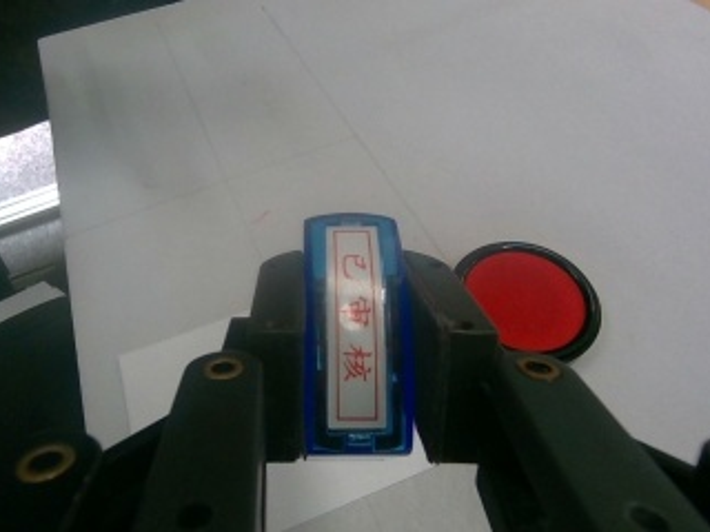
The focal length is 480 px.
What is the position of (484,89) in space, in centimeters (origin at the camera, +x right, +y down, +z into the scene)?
(9.0, -12.4, 35.0)

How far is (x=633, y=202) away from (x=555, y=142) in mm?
60

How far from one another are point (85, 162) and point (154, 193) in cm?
6.6

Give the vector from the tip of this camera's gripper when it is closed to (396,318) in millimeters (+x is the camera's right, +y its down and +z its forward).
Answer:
(10, 3, -21)

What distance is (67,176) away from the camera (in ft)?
1.023

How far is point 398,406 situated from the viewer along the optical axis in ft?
0.290

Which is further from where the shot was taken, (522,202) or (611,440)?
(522,202)

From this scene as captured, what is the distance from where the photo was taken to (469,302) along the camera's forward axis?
8.6 centimetres

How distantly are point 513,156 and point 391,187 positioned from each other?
80 millimetres

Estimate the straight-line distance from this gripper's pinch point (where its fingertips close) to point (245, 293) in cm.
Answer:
15.6

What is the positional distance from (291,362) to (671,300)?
0.239 m

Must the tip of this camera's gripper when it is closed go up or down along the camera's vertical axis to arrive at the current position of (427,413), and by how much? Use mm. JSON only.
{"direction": "down", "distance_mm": 19}

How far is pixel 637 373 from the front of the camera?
23.0 cm

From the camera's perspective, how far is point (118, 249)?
0.905 feet

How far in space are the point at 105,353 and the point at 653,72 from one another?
39.8 centimetres

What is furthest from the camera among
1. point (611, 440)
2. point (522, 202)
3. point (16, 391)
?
point (522, 202)

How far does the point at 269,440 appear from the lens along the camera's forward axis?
0.259 feet

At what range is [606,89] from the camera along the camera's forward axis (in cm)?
34.5

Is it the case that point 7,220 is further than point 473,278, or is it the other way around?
point 7,220

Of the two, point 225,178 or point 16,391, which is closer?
point 16,391

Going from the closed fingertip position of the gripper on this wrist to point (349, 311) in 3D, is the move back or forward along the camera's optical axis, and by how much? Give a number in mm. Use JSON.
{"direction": "back", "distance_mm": 22}

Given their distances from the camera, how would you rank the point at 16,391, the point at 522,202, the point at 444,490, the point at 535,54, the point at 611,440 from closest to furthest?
1. the point at 611,440
2. the point at 444,490
3. the point at 16,391
4. the point at 522,202
5. the point at 535,54

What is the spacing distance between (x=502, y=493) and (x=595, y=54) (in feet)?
1.259

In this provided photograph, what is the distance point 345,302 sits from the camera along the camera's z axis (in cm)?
9.2

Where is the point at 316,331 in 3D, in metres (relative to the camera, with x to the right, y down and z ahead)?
(-0.007, 0.012, 0.089)

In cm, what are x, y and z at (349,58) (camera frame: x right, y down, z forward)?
(-0.5, -16.2, 37.6)

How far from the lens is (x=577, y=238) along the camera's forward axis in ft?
0.900
